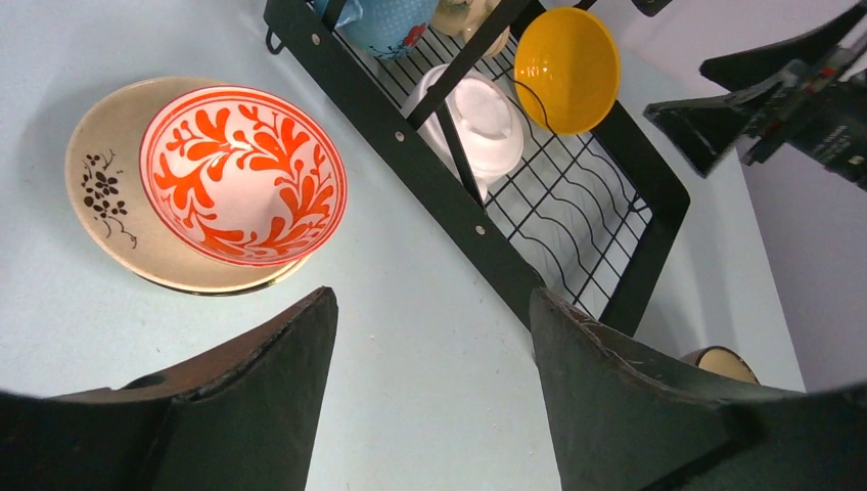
[request] Would the red-patterned bowl at column 239, row 159 survive a crop that discards the left half of the image?
A) no
B) yes
[reply] A)
[request] Suppose a sheet of paper hides the photo's right half. Would most of the red-patterned bowl at column 239, row 159 be hidden?
A) no
B) yes
[reply] A)
